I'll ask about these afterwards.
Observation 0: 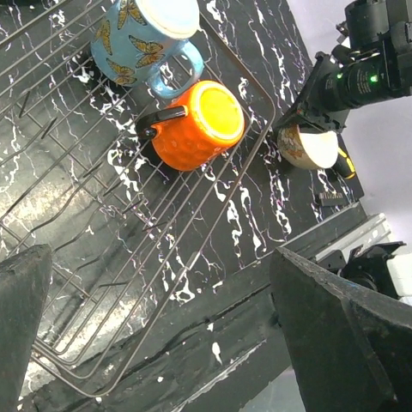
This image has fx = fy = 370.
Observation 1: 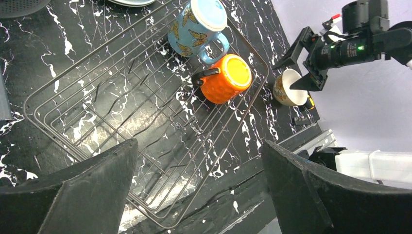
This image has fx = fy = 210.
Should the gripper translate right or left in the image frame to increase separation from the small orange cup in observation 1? Left.
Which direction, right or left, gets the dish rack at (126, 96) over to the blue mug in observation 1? Right.
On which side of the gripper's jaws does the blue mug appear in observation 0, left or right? Left.
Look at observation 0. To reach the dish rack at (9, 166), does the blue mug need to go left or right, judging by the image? Left.
